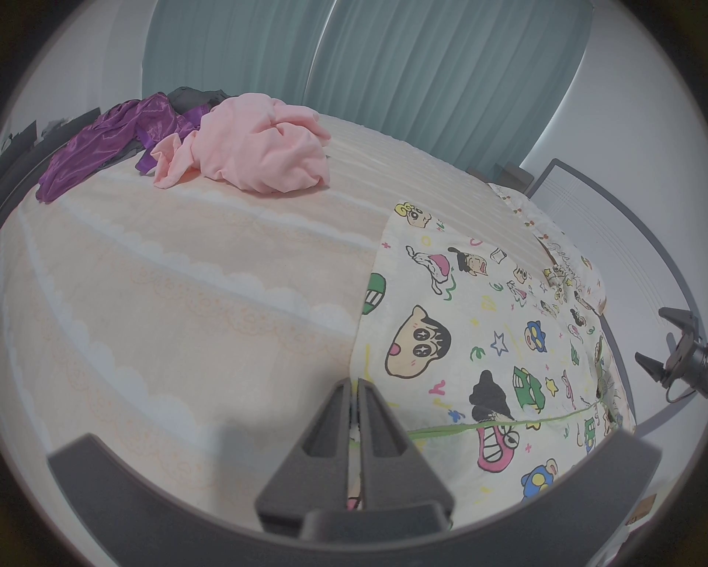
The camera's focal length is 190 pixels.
Question: I'm trying to figure out if the spot at (483, 231) or the spot at (445, 287) is closer to the camera. Which?
a: the spot at (445, 287)
b: the spot at (483, 231)
Answer: a: the spot at (445, 287)

Question: Is it more than 10 inches from the camera to the spot at (296, 229)?
a: No
b: Yes
Answer: a: No

Question: Answer this for the image: the spot at (298, 343) closer to the camera than the spot at (517, 205)?
a: Yes
b: No
Answer: a: Yes

Question: For this image, is the spot at (455, 180) less than 18 inches away from the camera?
a: No
b: Yes
Answer: a: No

Question: Please determine how far apart the spot at (517, 205) and the spot at (296, 229) are.
a: 39.2 inches
b: 64.5 inches
c: 23.8 inches
d: 14.5 inches
Answer: a: 39.2 inches

Question: distance from camera to the spot at (271, 450)?
a: 10.3 inches
b: 21.1 inches
c: 5.0 inches
d: 2.4 inches
Answer: d: 2.4 inches

